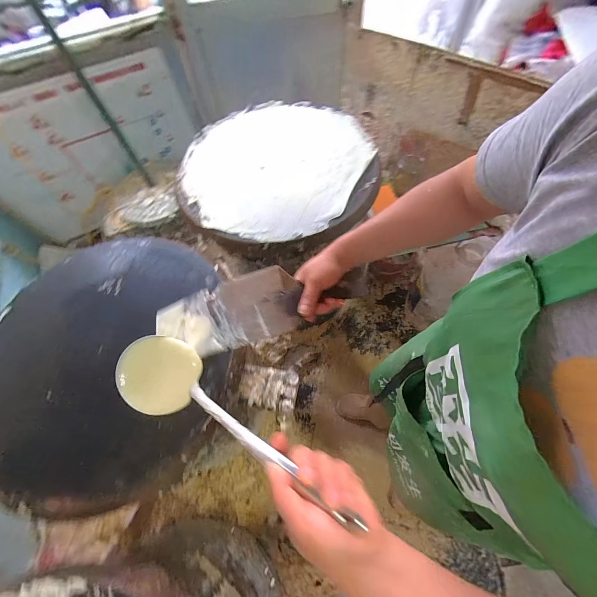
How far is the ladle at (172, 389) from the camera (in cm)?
37.4
